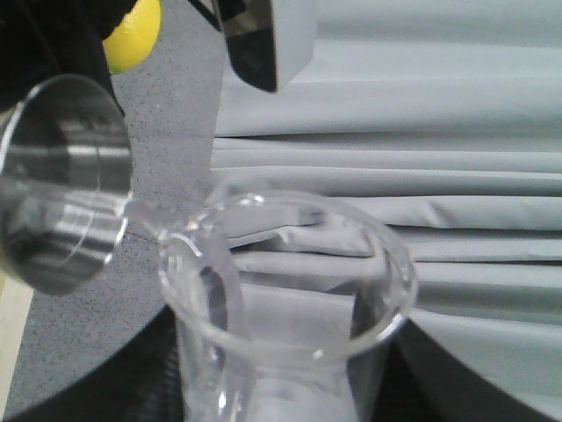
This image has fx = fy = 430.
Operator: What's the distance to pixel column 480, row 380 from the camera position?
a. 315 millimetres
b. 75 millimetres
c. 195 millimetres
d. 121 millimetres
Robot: b
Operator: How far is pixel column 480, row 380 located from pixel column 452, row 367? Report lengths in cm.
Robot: 0.5 centimetres
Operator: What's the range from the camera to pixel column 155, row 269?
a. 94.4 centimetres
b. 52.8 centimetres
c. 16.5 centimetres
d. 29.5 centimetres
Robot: b
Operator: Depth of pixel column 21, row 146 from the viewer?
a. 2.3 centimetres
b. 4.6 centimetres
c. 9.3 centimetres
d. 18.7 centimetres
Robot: c
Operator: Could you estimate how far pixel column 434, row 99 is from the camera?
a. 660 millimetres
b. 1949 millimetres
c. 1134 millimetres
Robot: a
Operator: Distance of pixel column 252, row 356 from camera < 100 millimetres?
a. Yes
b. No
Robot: a
